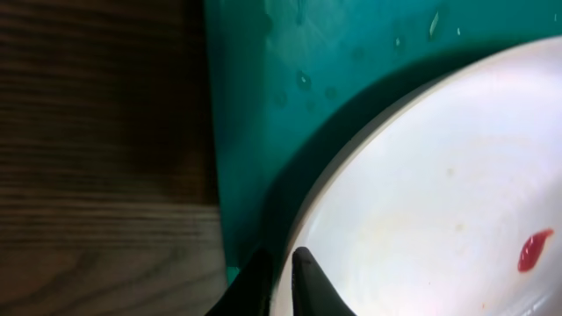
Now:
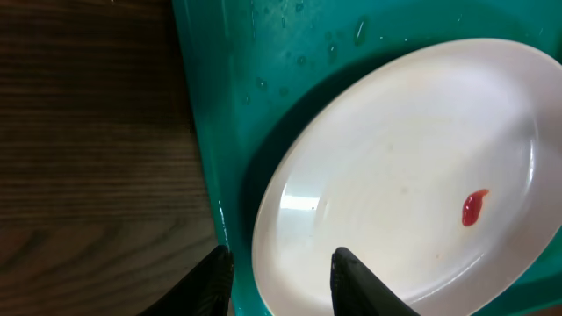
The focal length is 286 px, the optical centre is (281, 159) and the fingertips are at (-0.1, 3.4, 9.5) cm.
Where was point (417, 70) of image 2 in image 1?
[497, 77]
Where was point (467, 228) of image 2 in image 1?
[523, 275]
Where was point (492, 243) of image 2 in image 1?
[548, 293]
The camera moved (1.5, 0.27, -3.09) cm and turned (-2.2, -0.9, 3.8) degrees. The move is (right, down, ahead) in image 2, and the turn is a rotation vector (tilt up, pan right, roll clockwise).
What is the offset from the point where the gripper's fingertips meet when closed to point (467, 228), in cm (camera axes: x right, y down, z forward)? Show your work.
Same point in image 1: (523, 275)
Lens distortion: small
Corrected for the turn = (523, 275) rotated by (2.2, 0.9, -3.8) degrees = (534, 248)
Shift in x = 534 - 467 = 67 px
Pixels from centre = 534 - 281 = 253 px
Depth = (focal length × move right - pixels from centre × move ahead) / shift = (286 × 1.5 - 253 × (-3.09)) / 67 = (429 - (-781.77)) / 67 = 1210.77 / 67 = 18.1 cm
Right of the camera ≈ 11.9 cm
Down from the camera ≈ 4.5 cm
From the fingertips = (right, down, depth) - fingertips = (11.9, 4.5, 18.1) - (-0.1, 3.4, 9.5) = (12.0, 1.1, 8.6) cm
Between the fingers? no
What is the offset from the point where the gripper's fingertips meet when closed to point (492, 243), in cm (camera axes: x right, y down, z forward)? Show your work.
Same point in image 1: (548, 293)
Lens distortion: small
Corrected for the turn = (548, 293) rotated by (2.2, 0.9, -3.8) degrees = (560, 264)
Shift in x = 560 - 492 = 68 px
Pixels from centre = 560 - 281 = 279 px
Depth = (focal length × move right - pixels from centre × move ahead) / shift = (286 × 1.5 - 279 × (-3.09)) / 68 = (429 - (-862.11)) / 68 = 1291.11 / 68 = 19.0 cm
Right of the camera ≈ 14.2 cm
Down from the camera ≈ 5.7 cm
From the fingertips = (right, down, depth) - fingertips = (14.2, 5.7, 19.0) - (-0.1, 3.4, 9.5) = (14.3, 2.3, 9.5) cm
Between the fingers? no
